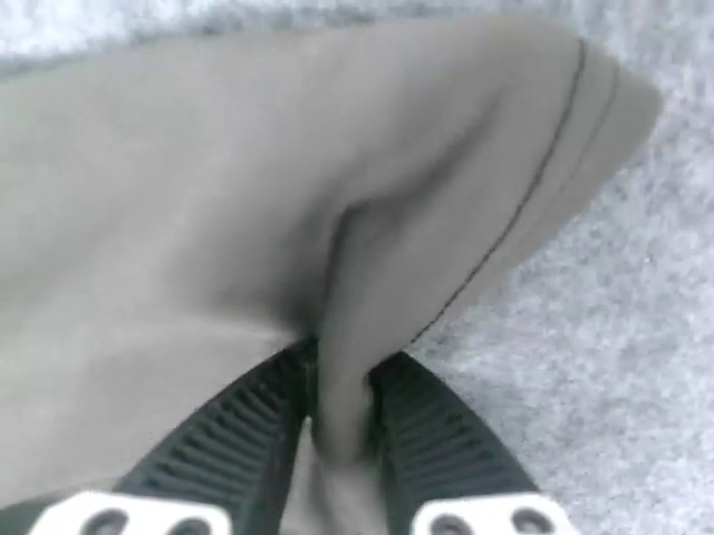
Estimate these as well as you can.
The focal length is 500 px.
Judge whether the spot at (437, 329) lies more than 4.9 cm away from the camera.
yes

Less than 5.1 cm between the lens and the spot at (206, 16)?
no

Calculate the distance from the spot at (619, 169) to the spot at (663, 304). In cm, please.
3.6 cm

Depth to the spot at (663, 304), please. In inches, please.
4.6 in

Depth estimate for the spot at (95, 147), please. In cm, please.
10.1 cm

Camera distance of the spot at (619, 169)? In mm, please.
103 mm

